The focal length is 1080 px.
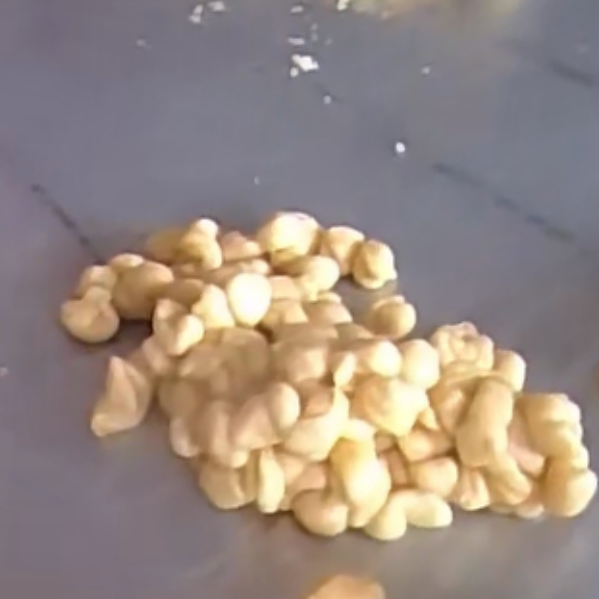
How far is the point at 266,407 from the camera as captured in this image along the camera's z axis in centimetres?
36.0

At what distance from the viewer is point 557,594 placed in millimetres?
349

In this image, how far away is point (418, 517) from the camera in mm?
368

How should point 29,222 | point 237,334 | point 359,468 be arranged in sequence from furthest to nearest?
point 29,222
point 237,334
point 359,468

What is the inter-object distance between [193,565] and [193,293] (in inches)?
4.19

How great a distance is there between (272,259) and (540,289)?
4.78 inches

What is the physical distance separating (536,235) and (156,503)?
0.234 m

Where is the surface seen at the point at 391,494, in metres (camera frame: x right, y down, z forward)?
(0.032, 0.067, 0.369)

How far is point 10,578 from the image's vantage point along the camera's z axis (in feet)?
1.193

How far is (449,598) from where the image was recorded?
350mm

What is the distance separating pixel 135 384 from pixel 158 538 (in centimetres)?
7.3

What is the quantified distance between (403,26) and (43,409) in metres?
0.384

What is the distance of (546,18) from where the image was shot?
2.634ft

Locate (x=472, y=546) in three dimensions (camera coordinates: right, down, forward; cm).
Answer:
(5.9, 8.4, 36.8)

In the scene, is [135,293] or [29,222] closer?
[135,293]

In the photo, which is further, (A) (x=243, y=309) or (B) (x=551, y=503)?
(A) (x=243, y=309)

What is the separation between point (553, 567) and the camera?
35.9cm

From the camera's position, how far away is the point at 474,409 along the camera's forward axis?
35.8 centimetres

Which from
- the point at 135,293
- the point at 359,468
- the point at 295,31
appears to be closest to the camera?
the point at 359,468

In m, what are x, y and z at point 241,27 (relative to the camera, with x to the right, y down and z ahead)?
(-0.040, -0.186, 0.738)

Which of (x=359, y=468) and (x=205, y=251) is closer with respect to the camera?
(x=359, y=468)

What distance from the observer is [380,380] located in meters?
0.359
